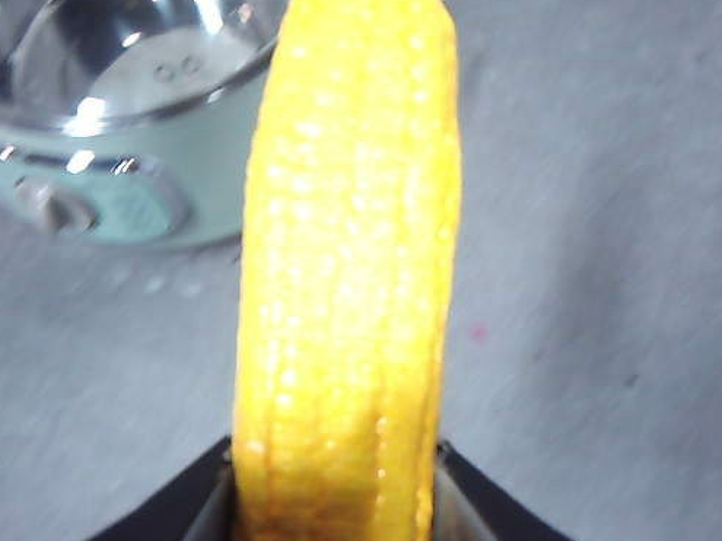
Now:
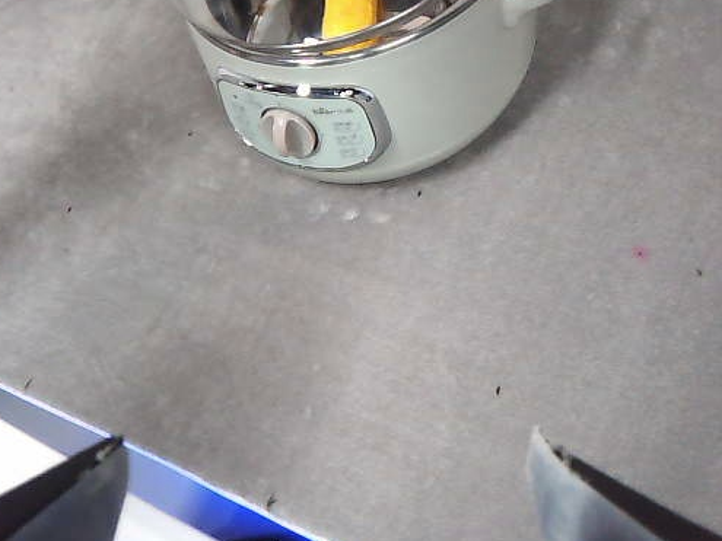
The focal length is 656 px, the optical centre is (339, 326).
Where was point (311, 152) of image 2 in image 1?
[88, 227]
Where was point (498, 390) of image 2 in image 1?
hidden
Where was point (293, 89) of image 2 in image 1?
[55, 157]
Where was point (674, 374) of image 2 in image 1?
[513, 477]
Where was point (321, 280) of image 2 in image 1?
[120, 371]
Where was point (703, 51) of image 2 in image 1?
[538, 99]
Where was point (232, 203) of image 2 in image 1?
[4, 269]
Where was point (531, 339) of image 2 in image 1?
hidden
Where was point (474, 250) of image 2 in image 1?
hidden
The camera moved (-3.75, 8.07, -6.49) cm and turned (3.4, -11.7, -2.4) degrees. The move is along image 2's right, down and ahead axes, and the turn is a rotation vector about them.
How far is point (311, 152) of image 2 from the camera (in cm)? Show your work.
Same point in image 1: (88, 227)
Lens distortion: small
With the camera's turn undone = (88, 227) rotated by (-3.4, 11.7, 2.4) degrees = (237, 264)
Disparity in y = 264 - 152 = 112 px
Pixels from centre = 264 - 326 = -62 px
Depth = (focal length * move down - pixels from centre * move ahead) / disparity = (656 * 8.07 - (-62) * (-6.49)) / 112 = (5293.92 - 402.38) / 112 = 4891.54 / 112 = 43.7 cm
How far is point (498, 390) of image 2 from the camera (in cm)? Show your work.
Same point in image 1: hidden, so can't triangulate
Estimated depth ≈ 41.7 cm
